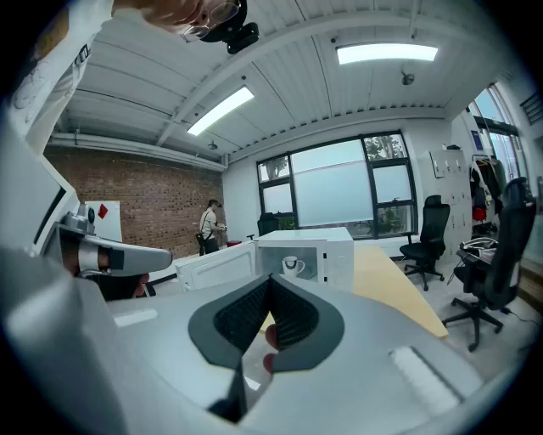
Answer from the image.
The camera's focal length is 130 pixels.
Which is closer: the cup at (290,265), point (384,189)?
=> the cup at (290,265)
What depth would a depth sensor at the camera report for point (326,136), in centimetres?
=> 239 centimeters
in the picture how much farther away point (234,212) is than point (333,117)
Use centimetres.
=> 159 centimeters
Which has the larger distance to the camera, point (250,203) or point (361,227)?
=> point (250,203)
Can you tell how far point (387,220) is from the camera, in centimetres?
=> 205 centimeters
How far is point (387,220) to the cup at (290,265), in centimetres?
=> 266 centimeters
